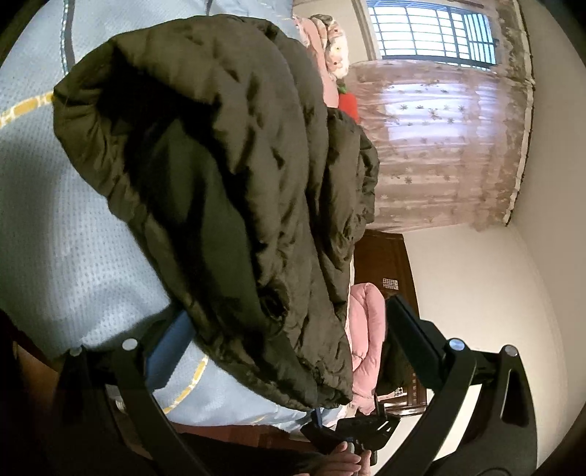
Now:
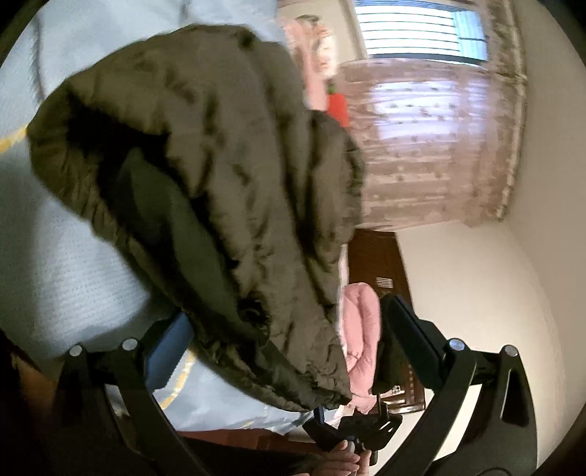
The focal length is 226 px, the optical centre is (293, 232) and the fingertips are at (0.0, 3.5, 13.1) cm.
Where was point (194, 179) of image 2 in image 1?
[236, 154]
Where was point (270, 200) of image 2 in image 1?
[297, 188]
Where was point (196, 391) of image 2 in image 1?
[213, 384]
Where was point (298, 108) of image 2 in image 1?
[319, 102]
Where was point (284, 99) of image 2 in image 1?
[307, 92]
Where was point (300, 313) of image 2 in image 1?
[316, 306]
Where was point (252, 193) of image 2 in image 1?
[283, 178]
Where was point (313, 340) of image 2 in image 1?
[325, 336]
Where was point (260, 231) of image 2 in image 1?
[285, 218]
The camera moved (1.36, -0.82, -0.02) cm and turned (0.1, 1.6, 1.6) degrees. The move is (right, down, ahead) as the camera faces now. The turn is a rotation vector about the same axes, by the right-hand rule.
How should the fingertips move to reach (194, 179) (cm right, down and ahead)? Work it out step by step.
In image 1: (236, 154)
Lens distortion: too large to triangulate
Estimated depth ≈ 7.3 cm
Right of the camera ≈ -3.5 cm
Down from the camera ≈ -1.9 cm
From the fingertips = (right, down, depth) − fingertips = (-3.5, -1.9, 7.3) − (0.0, 3.5, 13.1) = (-3.5, -5.4, -5.8) cm
Would closing now pinch that exact spot? no
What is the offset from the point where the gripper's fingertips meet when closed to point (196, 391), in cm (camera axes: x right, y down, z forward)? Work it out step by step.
In image 1: (213, 384)
Lens distortion: too large to triangulate
Estimated depth ≈ 12.1 cm
Right of the camera ≈ -7.0 cm
Down from the camera ≈ 11.5 cm
From the fingertips = (right, down, depth) − fingertips = (-7.0, 11.5, 12.1) − (0.0, 3.5, 13.1) = (-7.0, 8.0, -1.0) cm
Would closing now pinch that exact spot? no
